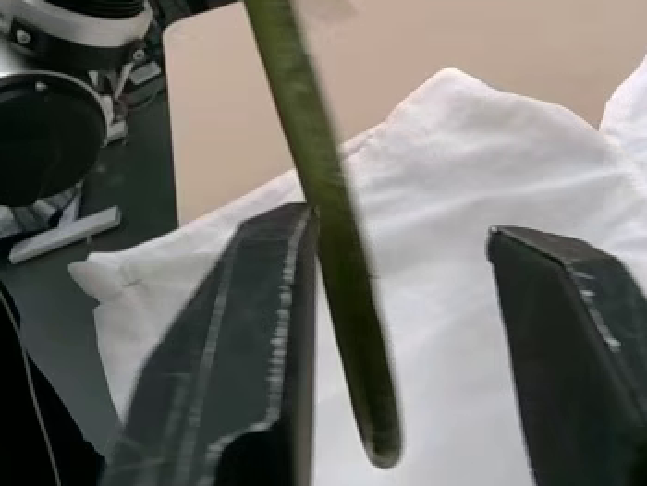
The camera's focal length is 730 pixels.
nearer to lens (pixel x=636, y=65 / pixel x=2, y=113)	pixel x=2, y=113
pixel x=592, y=143 depth beyond pixel x=300, y=231	25.6 cm
pixel x=2, y=113 / pixel x=636, y=65 distance	33.0 cm
farther from camera (pixel x=455, y=139 vs pixel x=357, y=8)	pixel x=357, y=8
pixel x=488, y=137 z distance from camera	37.0 cm
direct distance pixel x=455, y=139–pixel x=592, y=143	7.2 cm
distance from pixel x=488, y=137 to pixel x=300, y=231	30.6 cm
